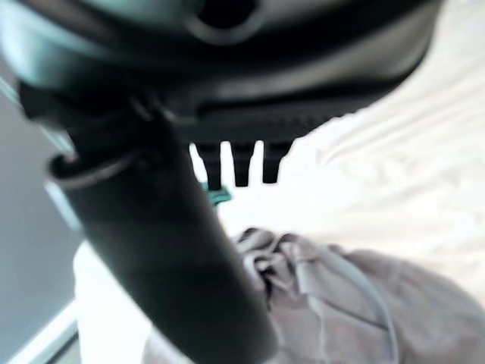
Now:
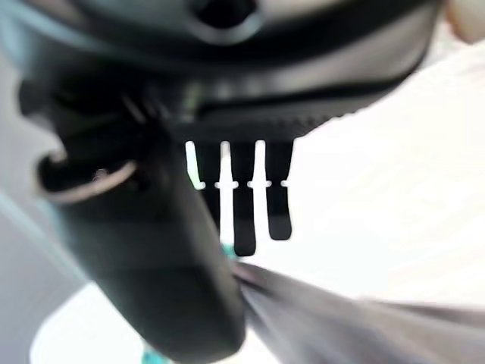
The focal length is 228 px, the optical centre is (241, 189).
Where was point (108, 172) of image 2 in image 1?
moved
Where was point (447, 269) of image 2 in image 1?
[384, 235]
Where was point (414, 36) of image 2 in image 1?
on the gripper
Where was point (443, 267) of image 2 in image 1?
[382, 233]
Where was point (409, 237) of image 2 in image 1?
[370, 199]
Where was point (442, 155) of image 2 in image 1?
[454, 101]
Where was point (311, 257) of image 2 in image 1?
[286, 207]
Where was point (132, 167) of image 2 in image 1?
moved
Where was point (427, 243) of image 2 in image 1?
[381, 207]
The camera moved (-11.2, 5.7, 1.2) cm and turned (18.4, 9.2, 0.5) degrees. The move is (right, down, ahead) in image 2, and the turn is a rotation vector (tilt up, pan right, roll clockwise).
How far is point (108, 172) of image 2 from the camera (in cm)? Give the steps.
Same point in image 1: it moved, so can't triangulate
Estimated depth ≈ 5.0 cm
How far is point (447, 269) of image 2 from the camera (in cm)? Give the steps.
Same point in image 1: (384, 235)
Lens distortion: small
Without the rotation = (384, 235) rotated by (-18.4, -9.2, -0.5) degrees = (351, 310)
Shift in x = 351 - 447 = -96 px
Pixels from centre = 351 - 241 = 110 px
Depth = (focal length × move right - pixels from centre × move ahead) / shift = (228 × (-11.2) - 110 × 1.2) / (-96) = (-2553.6 - 132) / (-96) = -2685.6 / (-96) = 28.0 cm
